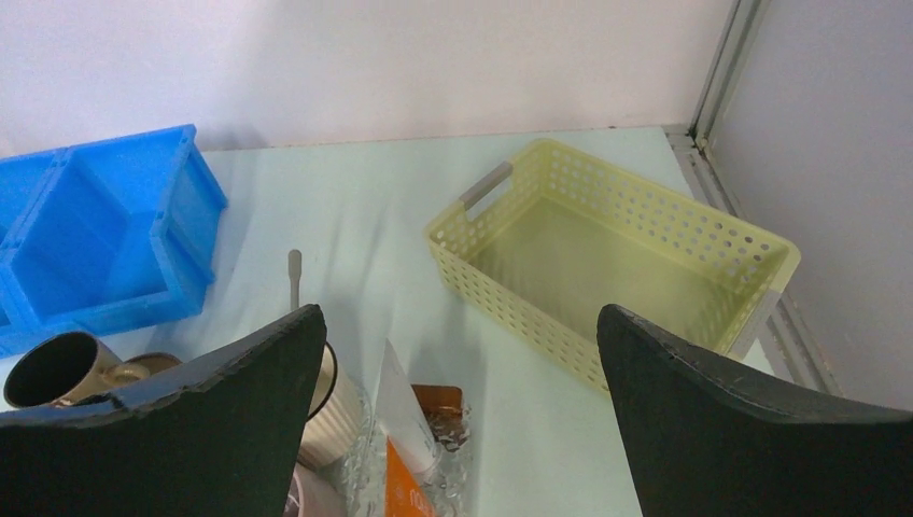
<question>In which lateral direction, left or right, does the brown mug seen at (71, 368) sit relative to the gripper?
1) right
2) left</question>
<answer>2</answer>
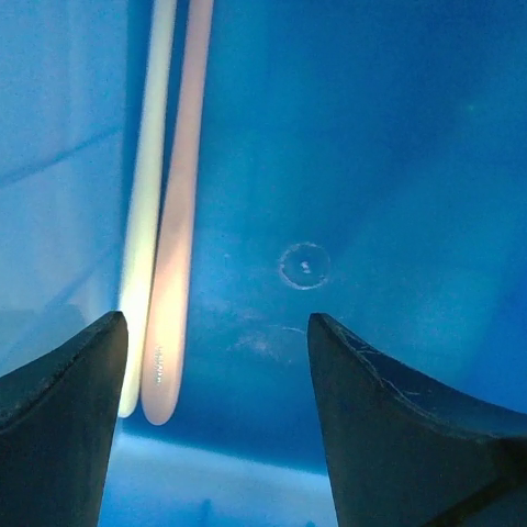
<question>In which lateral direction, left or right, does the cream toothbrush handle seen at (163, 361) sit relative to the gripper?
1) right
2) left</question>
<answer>2</answer>
